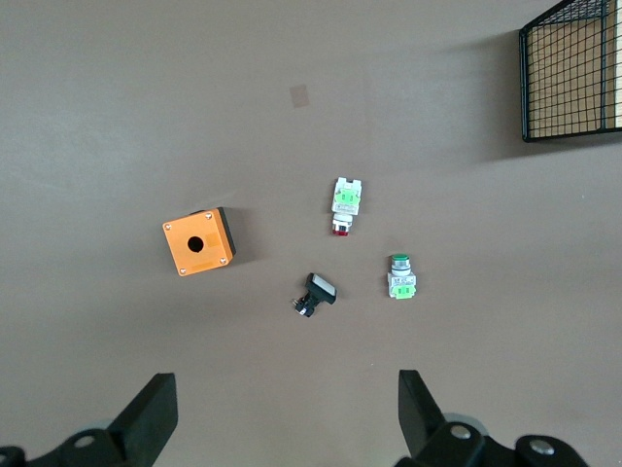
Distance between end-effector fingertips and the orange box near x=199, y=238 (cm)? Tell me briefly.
roughly 38.4 centimetres
